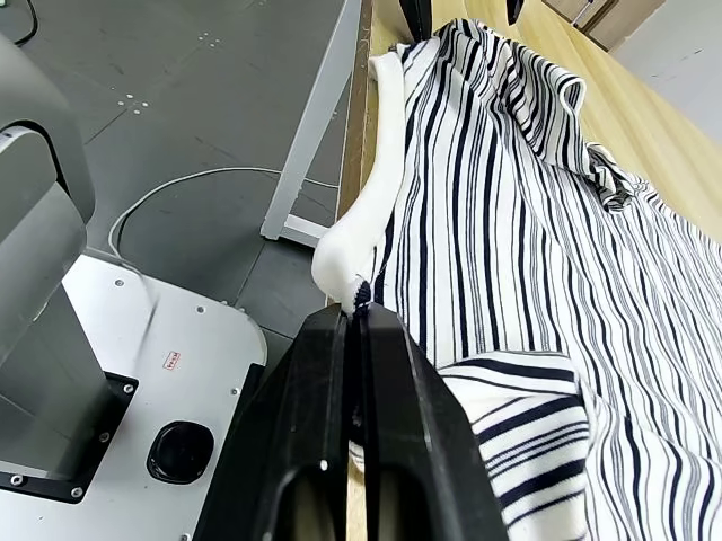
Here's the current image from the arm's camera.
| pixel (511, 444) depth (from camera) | 112 mm |
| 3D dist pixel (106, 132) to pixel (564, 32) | 1071 mm |
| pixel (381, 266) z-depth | 145 mm |
